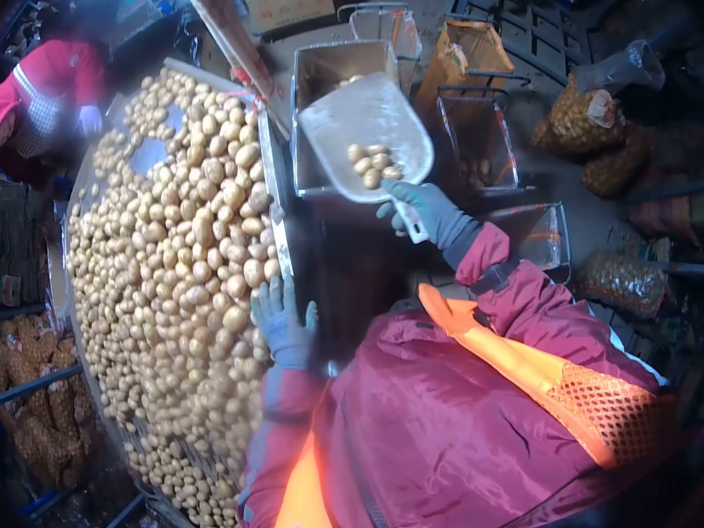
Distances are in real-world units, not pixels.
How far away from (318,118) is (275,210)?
0.206 m

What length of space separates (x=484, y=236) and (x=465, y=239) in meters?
0.033

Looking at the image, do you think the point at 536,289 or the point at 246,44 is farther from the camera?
the point at 246,44

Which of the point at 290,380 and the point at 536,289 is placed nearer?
the point at 536,289

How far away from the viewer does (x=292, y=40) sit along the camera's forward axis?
1.291 metres

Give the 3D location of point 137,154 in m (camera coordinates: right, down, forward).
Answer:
(-0.706, -0.355, 0.639)

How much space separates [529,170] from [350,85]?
1227 mm

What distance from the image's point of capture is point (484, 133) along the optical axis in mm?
851

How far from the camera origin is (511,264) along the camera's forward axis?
347mm

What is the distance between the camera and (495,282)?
351mm

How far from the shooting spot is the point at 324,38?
129.9 cm

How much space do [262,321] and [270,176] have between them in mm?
299

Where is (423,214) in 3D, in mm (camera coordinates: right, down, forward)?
(107, -73, 395)

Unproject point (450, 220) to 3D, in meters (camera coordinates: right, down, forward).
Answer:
(0.142, -0.062, 0.374)

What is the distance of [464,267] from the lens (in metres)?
0.369

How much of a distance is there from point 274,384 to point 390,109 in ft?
1.728

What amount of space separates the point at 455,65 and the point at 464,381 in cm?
86.1

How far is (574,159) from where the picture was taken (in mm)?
1126

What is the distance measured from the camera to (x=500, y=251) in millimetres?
340

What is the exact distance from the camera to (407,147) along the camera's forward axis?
459mm
